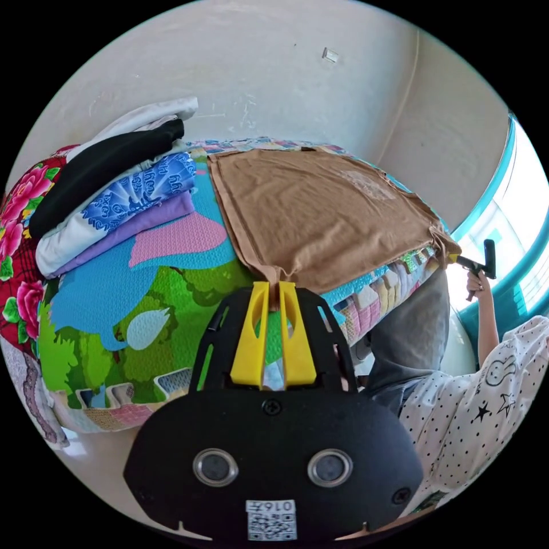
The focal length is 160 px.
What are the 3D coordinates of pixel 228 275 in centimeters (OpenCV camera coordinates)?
(-6.2, -0.5, 20.5)

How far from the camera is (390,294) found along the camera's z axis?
0.266 metres

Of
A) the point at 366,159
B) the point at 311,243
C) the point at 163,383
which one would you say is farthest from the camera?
the point at 366,159

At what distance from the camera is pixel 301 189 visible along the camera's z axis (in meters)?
0.361

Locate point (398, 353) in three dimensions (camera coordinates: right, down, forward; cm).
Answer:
(36.1, 21.9, 36.2)

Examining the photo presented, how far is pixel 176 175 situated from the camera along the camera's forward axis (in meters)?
0.182

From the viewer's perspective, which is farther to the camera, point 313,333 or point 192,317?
point 192,317

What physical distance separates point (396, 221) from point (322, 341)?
1.445ft

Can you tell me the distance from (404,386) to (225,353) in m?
0.473

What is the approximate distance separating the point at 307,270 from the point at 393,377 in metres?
0.426

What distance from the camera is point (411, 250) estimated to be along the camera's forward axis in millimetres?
280

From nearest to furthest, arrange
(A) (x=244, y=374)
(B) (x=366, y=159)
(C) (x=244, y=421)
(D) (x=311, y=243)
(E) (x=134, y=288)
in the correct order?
1. (C) (x=244, y=421)
2. (A) (x=244, y=374)
3. (E) (x=134, y=288)
4. (D) (x=311, y=243)
5. (B) (x=366, y=159)

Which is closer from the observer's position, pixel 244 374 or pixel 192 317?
pixel 244 374

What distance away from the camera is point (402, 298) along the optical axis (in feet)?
0.980

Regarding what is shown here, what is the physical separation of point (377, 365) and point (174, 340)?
1.763 ft

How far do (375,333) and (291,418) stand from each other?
528 millimetres

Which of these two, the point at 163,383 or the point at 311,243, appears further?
the point at 311,243

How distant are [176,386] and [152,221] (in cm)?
26.3

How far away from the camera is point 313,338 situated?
3.03 inches

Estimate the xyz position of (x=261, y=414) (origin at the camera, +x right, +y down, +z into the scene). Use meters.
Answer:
(-0.005, 0.046, 0.043)

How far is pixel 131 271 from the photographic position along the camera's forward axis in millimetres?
184

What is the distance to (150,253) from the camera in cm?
20.8

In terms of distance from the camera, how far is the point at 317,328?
8.2 centimetres
